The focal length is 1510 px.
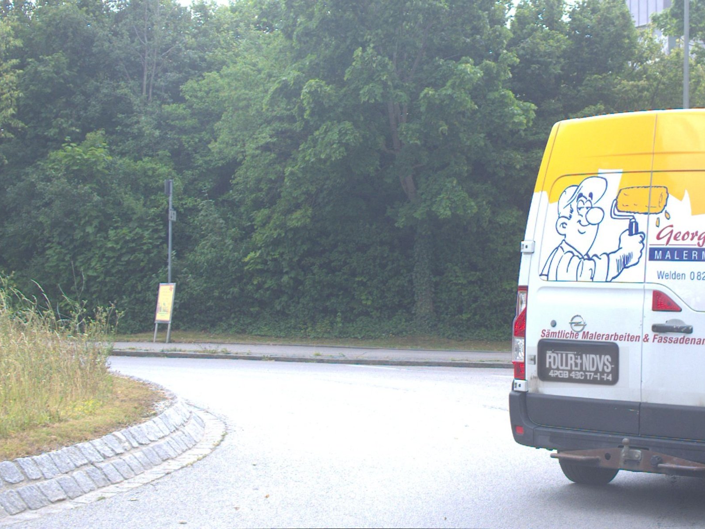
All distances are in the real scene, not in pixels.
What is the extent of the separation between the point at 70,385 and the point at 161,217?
21020 millimetres

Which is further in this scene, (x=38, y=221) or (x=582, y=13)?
(x=38, y=221)

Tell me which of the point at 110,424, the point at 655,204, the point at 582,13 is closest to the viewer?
the point at 655,204

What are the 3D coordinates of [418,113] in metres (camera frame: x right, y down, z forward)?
(1.36, -3.08, 31.12)

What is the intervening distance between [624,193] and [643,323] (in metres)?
0.79

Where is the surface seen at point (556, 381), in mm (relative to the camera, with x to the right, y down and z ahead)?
(1246, 714, 9228)

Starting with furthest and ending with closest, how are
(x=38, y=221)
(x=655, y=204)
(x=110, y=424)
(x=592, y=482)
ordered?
(x=38, y=221) > (x=110, y=424) > (x=592, y=482) > (x=655, y=204)

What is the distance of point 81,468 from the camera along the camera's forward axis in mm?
9398

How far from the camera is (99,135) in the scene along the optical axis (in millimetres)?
34098

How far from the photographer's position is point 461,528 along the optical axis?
8.62 metres

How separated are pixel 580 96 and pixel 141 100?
10.5 meters

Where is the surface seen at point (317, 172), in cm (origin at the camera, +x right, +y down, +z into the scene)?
(-69, -182, 3009)

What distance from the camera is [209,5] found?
3859 centimetres

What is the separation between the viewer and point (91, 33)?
119ft

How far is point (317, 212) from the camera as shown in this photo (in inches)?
1227

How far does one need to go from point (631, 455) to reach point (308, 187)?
22.9 m

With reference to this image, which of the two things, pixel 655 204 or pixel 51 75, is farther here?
pixel 51 75

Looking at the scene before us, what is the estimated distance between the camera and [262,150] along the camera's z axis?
31.0 meters

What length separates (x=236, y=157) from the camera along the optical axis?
34676mm

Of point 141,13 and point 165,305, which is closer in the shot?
point 165,305

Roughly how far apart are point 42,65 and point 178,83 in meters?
4.57

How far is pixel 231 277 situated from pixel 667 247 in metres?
24.2

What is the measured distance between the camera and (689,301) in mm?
8768
